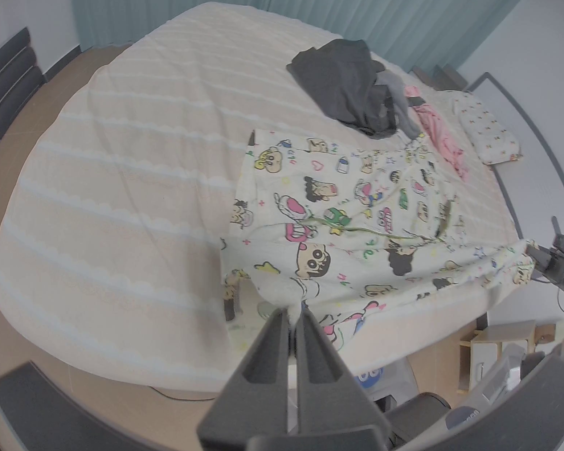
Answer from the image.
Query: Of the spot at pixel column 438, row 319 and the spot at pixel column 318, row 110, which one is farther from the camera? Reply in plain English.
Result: The farther one is the spot at pixel column 318, row 110.
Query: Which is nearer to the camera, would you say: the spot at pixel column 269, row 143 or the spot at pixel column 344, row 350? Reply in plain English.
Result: The spot at pixel column 344, row 350.
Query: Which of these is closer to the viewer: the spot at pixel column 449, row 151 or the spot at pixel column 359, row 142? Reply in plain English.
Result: Going with the spot at pixel column 359, row 142.
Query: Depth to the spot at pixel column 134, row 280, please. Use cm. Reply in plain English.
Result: Estimated at 17.9 centimeters.
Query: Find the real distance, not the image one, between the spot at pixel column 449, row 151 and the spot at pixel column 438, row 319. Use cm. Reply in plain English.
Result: 57.9 centimeters
